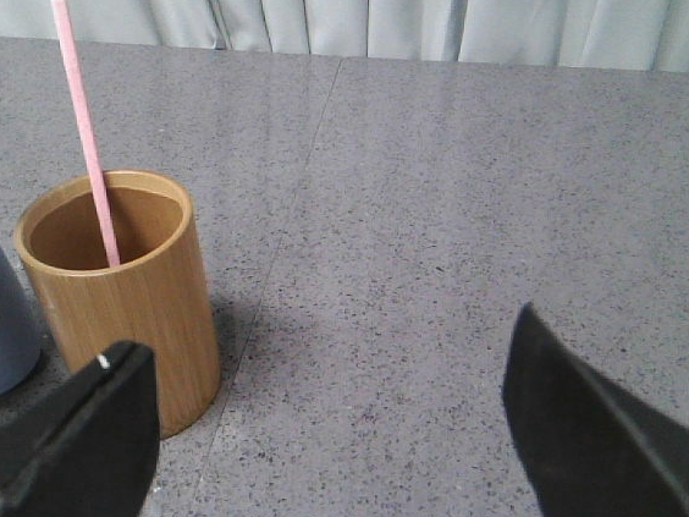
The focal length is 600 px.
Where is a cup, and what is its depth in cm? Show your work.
Location: (149, 301)
Edge pixels: (48, 319), (207, 291)
Size in pixels = sqrt((207 - 48)^2 + (319 - 291)^2) = 161 px
Actual size: about 7.6 cm
Depth = focal length * actual size / size in pixels = 600 * 7.6 / 161 = 28.3 cm
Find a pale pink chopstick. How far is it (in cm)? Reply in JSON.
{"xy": [59, 3], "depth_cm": 28.8}
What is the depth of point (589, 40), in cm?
67.5
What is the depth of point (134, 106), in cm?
64.6
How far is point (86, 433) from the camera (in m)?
0.086
